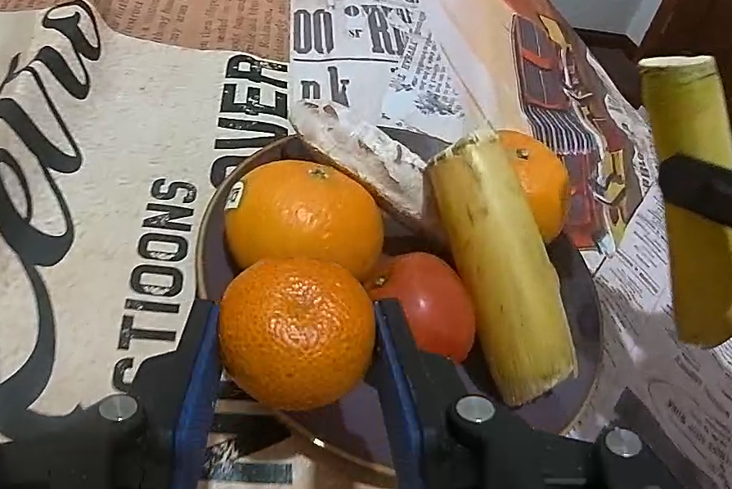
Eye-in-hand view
Toward the dark oval plate at [346, 428]: must the newspaper-print cloth at [14, 151] shift left or right in the frame?
A) right
B) left
Answer: A
compared to the small orange at [296, 328], is the newspaper-print cloth at [14, 151] closer to or farther from the camera?
A) closer
B) farther
Answer: B
In relation to the newspaper-print cloth at [14, 151], is the small orange at [296, 328] right or left in the image?
A) left
B) right
Answer: B
If the robot picked up the small orange at [296, 328] and carried it to the red tomato at [423, 284], would that object end up farther from the camera or closer to it than where it started?
A) farther
B) closer
Answer: A
Is the small orange at [296, 328] too wide relative to a 5cm gripper opening?
A) No
B) Yes
Answer: A
